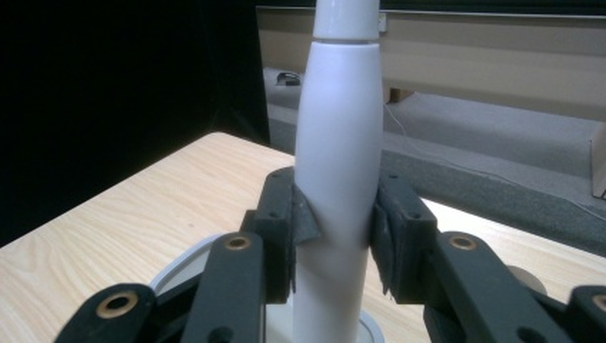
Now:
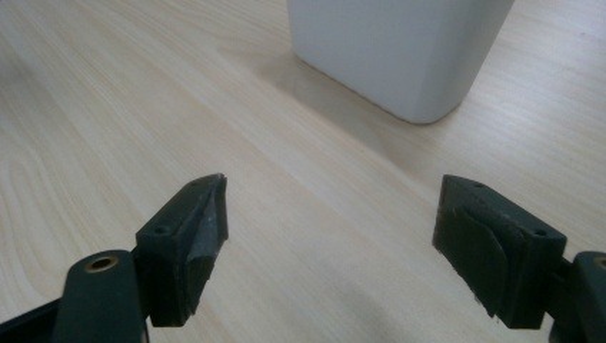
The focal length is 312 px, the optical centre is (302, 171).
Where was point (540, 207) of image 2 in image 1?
out of view
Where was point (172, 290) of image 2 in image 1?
on the gripper
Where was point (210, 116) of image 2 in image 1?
out of view
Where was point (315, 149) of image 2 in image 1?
out of view
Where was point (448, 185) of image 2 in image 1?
on the gripper
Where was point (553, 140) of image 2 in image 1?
out of view
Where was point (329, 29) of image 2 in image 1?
out of view
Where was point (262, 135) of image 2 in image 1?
out of view
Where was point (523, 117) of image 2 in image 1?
out of view
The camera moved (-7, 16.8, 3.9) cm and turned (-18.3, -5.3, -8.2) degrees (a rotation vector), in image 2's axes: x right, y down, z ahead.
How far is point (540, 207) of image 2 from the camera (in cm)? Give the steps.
Same point in image 1: out of view, so can't triangulate
Depth by eye ≈ 17.7 cm
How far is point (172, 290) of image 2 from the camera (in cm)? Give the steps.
Same point in image 1: it moves with the camera, so can't triangulate
Depth by eye ≈ 6.7 cm
